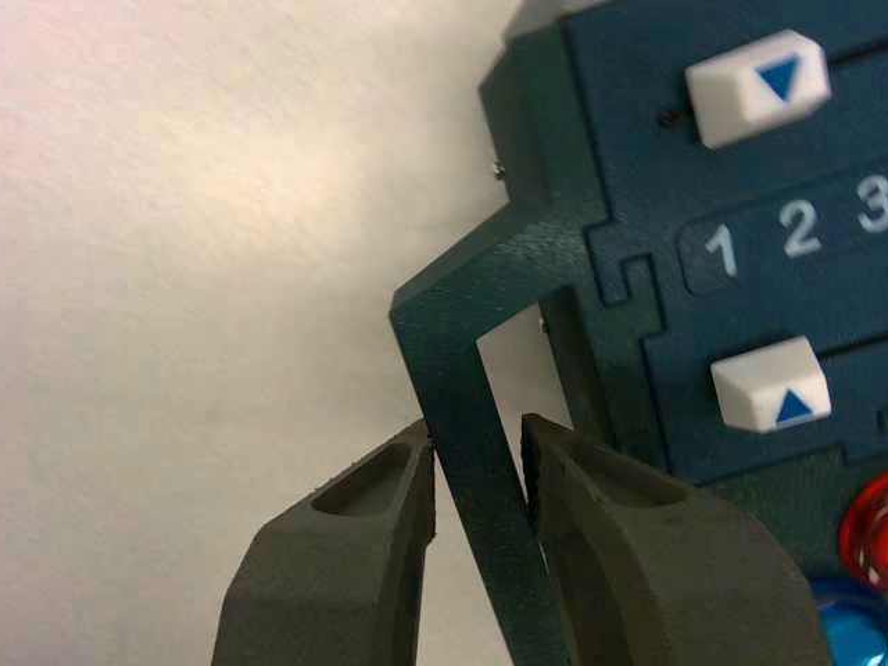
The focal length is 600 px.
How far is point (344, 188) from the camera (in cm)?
19.5
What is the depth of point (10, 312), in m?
0.206
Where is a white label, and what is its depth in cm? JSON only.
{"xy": [799, 215], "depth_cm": 11.4}
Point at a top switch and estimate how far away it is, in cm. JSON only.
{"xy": [759, 86], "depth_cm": 9.7}
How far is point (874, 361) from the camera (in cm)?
12.1
